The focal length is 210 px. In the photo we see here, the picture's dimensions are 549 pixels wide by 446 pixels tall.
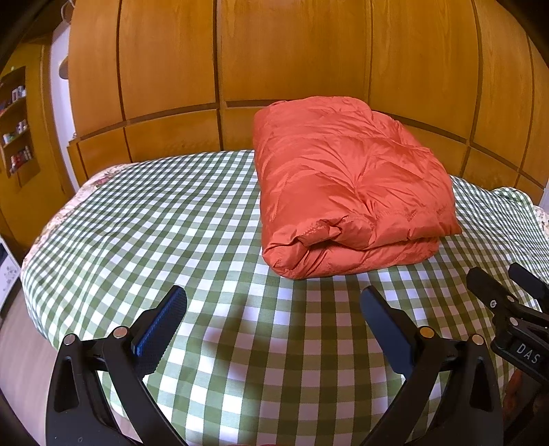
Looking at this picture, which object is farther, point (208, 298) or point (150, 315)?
point (208, 298)

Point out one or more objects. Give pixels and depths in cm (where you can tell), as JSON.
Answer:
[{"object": "green checked tablecloth", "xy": [192, 220], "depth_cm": 30.7}, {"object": "wooden panelled wall", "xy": [292, 62], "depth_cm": 41.0}, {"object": "orange-red puffy jacket", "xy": [347, 185]}]

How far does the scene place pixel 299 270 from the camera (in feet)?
0.62

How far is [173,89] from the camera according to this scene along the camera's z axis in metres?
0.45

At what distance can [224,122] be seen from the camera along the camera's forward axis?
0.53m

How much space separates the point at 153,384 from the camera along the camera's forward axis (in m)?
0.12

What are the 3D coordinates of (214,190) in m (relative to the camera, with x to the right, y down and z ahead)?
(-0.112, -0.068, 0.379)

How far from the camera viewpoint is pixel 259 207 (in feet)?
1.09

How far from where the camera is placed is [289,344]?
0.535 feet

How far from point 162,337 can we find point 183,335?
11.1 cm

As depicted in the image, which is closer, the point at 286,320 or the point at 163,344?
the point at 163,344

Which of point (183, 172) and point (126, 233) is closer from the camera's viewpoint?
point (126, 233)

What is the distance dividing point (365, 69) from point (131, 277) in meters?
0.65

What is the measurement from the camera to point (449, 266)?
224mm

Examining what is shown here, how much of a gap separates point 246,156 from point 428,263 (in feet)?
1.49

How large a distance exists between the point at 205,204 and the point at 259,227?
11.5 cm

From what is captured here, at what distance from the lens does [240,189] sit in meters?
0.38

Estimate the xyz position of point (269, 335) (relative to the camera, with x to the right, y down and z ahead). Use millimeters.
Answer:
(-4, 95, 171)
